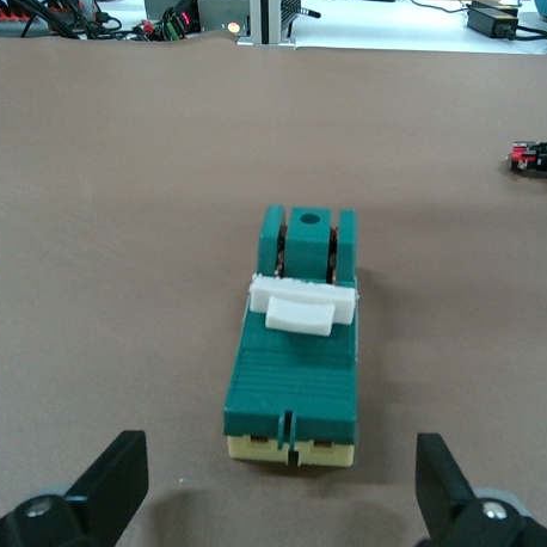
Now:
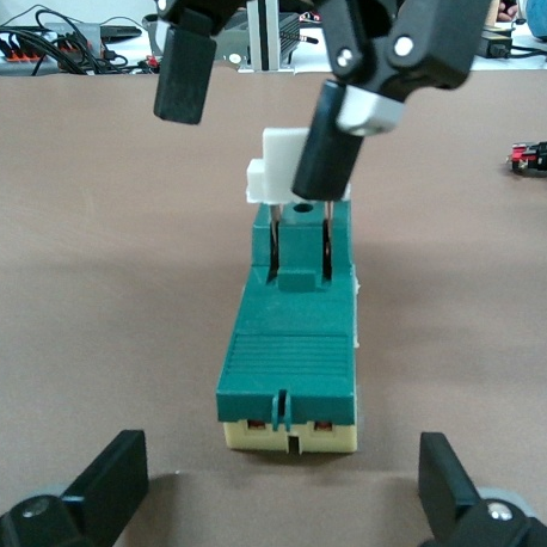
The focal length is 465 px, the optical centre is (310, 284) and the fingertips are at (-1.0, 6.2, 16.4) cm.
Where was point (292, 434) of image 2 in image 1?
[293, 449]
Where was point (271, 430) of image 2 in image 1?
[275, 446]
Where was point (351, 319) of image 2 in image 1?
[353, 338]
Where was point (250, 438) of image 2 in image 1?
[252, 451]
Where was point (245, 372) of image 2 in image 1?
[251, 389]
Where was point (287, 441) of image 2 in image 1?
[287, 454]
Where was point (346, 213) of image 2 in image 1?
[352, 225]
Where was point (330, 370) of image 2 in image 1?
[333, 392]
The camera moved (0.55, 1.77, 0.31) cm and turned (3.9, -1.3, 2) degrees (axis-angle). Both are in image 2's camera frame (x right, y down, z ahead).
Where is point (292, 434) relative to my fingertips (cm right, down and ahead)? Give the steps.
In image 1: (293, 449)
Lens distortion: small
Corrected for the turn = (293, 449) rotated by (-3.9, 1.3, -2) degrees = (310, 486)
Disparity in y = 486 - 434 = 52 px
Pixels from centre = 486 - 284 = 202 px
Depth = (focal length · move down - pixels from centre · move ahead) / disparity = (465 · 1.77 - 202 · 0.31) / 52 = (823.05 - 62.62) / 52 = 760.43 / 52 = 14.6 cm
Right of the camera = (x - centre x) · depth / focal length = (292 - 310) · 14.6 / 465 = -0.6 cm
Down from the camera = (y - centre y) · depth / focal length = (434 - 284) · 14.6 / 465 = 4.7 cm
Offset = (right, down, depth) - fingertips = (-0.6, 4.7, 14.6) - (-1.0, 6.2, 16.4) = (0.4, -1.5, -1.8) cm
Would the fingertips close on that exact spot? maybe
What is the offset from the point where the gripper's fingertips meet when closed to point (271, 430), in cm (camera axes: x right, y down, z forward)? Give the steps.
In image 1: (275, 446)
Lens distortion: small
Corrected for the turn = (275, 446) rotated by (-3.9, 1.3, -2) degrees = (291, 483)
Disparity in y = 483 - 430 = 53 px
Pixels from centre = 483 - 284 = 199 px
Depth = (focal length · move down - pixels from centre · move ahead) / disparity = (465 · 1.77 - 199 · 0.31) / 53 = (823.05 - 61.69) / 53 = 761.36 / 53 = 14.4 cm
Right of the camera = (x - centre x) · depth / focal length = (271 - 310) · 14.4 / 465 = -1.2 cm
Down from the camera = (y - centre y) · depth / focal length = (430 - 284) · 14.4 / 465 = 4.5 cm
Offset = (right, down, depth) - fingertips = (-1.2, 4.5, 14.4) - (-1.0, 6.2, 16.4) = (-0.2, -1.7, -2.0) cm
Would the fingertips close on that exact spot? no
